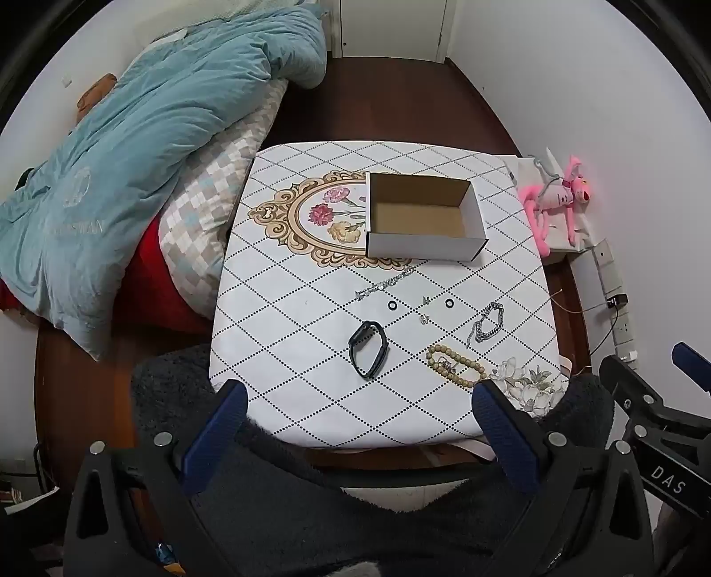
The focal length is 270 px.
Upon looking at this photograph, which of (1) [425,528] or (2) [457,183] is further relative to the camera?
(2) [457,183]

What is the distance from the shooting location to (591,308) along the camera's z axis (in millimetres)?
721

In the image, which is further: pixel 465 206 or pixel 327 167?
pixel 327 167

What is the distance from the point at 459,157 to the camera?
511 mm

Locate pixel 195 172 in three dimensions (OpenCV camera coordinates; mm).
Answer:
(-339, -269, 447)

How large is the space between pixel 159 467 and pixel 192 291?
48.4 cm

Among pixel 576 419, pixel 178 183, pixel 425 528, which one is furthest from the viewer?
pixel 178 183

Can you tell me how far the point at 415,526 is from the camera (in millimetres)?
248

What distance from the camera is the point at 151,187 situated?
1.159 feet

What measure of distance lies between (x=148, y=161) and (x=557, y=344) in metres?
0.78

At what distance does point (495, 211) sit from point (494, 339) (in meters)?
0.26

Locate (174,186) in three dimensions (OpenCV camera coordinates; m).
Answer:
(-0.363, -0.228, 0.413)

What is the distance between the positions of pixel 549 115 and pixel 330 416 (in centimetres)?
132.0

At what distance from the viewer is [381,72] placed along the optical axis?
4.730 feet

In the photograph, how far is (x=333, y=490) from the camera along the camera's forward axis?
0.28m

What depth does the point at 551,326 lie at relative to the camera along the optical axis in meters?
0.38

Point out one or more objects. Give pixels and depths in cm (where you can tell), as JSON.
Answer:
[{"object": "teal duvet", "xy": [133, 146]}, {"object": "black band watch", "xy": [369, 348]}, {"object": "silver link bracelet", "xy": [488, 326]}, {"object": "wooden bead bracelet", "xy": [455, 366]}, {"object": "patterned table", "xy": [289, 346], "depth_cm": 37.6}, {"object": "thin silver chain", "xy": [385, 283]}]

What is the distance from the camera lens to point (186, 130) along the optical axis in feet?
1.21
